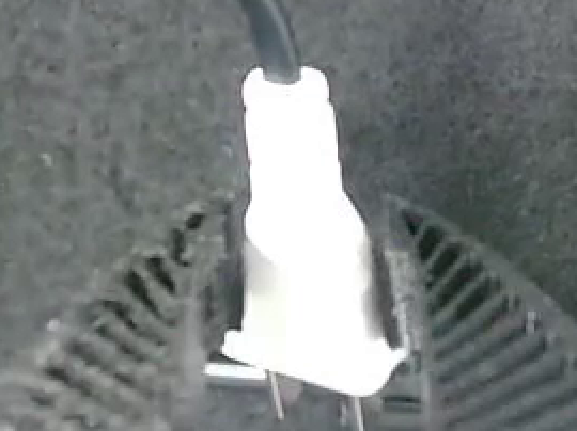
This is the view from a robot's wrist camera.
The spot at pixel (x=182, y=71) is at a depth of 14.4 cm.
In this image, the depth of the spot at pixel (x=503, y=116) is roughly 13.8 cm.
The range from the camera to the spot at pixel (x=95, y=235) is 15.0 cm.
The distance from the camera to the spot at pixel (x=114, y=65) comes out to 14.6 cm.
